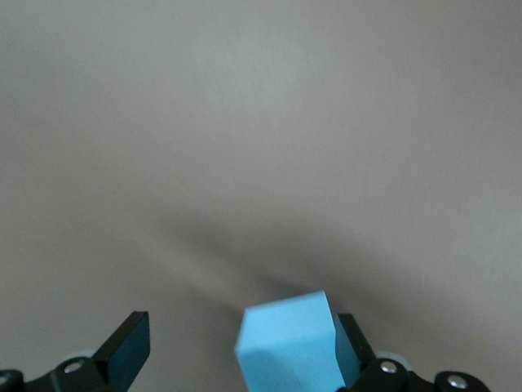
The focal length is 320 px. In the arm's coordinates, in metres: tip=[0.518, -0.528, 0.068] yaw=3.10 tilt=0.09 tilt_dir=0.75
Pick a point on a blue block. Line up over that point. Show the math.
Blue block: at (289, 343)
Going straight down, the gripper lands at: (256, 265)
Offset right in the picture ≈ 0.024 m
Offset up in the picture ≈ -0.012 m
Picture right, in the arm's axes = (cos(yaw), sin(yaw)) = (cos(3.10), sin(3.10)) = (-0.999, 0.042)
Picture up, in the arm's axes = (-sin(yaw), cos(yaw)) = (-0.042, -0.999)
Move = offset right · picture right + offset up · picture up = 0.024 · (-0.999, 0.042) + (-0.012) · (-0.042, -0.999) = (-0.023, 0.013) m
New position = tip + move = (0.518, -0.528) + (-0.023, 0.013) = (0.495, -0.515) m
Length of the move = √((-0.023)² + 0.013²) = 0.026 m
Lined up before moving (within 0.02 m)? 0.026 ≥ 0.02, so no
